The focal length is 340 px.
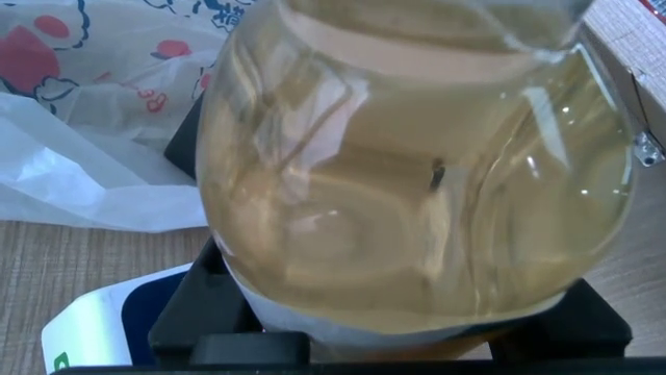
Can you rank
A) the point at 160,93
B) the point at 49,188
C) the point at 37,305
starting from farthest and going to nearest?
the point at 160,93 → the point at 37,305 → the point at 49,188

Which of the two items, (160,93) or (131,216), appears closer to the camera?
(131,216)

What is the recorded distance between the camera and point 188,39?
27.4 cm

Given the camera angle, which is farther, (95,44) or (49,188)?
(95,44)

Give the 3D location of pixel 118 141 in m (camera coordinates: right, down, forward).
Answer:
(-0.139, -0.028, 0.220)

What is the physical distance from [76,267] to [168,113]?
126 millimetres

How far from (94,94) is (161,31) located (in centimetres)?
7.6

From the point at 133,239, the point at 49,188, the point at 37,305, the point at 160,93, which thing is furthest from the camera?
the point at 160,93

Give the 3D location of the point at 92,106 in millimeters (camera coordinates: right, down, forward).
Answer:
(-156, -51, 219)

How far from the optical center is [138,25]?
255mm

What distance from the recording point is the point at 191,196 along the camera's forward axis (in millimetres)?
166

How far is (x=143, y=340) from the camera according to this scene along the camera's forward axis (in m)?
0.131

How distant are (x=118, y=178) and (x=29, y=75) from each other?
125 mm

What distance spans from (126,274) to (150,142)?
9.4 cm

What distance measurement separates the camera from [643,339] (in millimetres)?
269

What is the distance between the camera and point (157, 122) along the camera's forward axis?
0.808 feet

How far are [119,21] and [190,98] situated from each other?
0.071m

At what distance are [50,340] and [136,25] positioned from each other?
8.61 inches

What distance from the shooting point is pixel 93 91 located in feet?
0.736

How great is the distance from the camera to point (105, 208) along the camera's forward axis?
137mm

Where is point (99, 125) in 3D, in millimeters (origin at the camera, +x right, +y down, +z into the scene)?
(-150, -38, 218)

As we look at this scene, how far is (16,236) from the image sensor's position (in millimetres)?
165
